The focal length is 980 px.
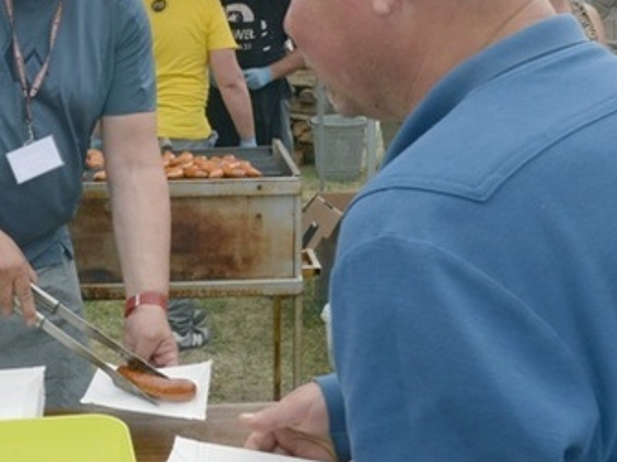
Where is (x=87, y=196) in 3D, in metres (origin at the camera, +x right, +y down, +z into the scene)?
(-0.90, -0.14, 3.90)

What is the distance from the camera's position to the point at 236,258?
4040 mm

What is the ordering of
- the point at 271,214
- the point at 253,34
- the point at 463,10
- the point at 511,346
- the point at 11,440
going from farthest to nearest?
the point at 253,34
the point at 271,214
the point at 11,440
the point at 463,10
the point at 511,346

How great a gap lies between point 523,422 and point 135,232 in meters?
1.68

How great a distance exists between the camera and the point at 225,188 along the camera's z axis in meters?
3.94

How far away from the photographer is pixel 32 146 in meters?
2.18

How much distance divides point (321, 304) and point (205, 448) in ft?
13.9

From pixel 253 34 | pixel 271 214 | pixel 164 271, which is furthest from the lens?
pixel 253 34

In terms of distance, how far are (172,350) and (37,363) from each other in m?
0.39

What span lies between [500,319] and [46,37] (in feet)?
5.51

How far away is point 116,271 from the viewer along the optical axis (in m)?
4.01

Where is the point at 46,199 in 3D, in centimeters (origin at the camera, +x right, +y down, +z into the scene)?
(-62, -7, 225)

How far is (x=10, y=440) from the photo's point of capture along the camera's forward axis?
1.58m

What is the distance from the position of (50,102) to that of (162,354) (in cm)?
65

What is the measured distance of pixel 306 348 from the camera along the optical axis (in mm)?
5340

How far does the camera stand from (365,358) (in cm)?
84

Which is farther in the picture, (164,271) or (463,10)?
(164,271)

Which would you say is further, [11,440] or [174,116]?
[174,116]

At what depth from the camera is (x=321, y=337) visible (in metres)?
5.48

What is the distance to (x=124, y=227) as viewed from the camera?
2388mm

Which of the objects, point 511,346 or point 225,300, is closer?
point 511,346

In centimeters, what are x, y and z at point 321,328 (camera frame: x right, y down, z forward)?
(6, 55, 565)

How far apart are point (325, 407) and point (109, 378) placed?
53 centimetres
